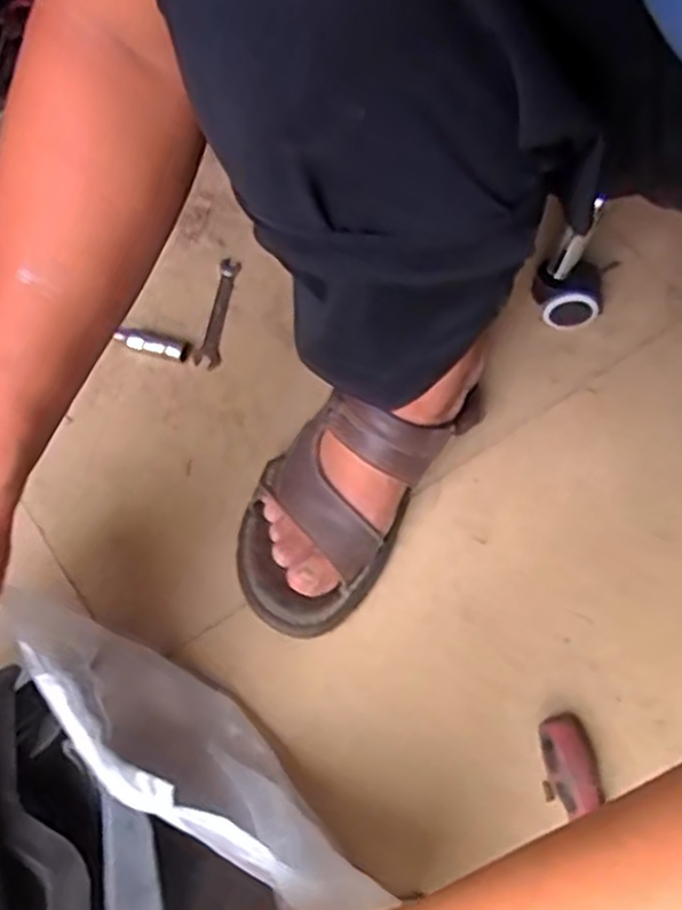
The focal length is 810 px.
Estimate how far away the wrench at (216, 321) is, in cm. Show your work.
Edges: (236, 260), (203, 368)
Real span parallel to the image plane ≈ 9.9 cm
Span in the image = √((236 − 203)² + (368 − 260)²) = 113 px
Distance = focal length × real span / span in the image = 810 × 9.9 / 113 = 71.0 cm
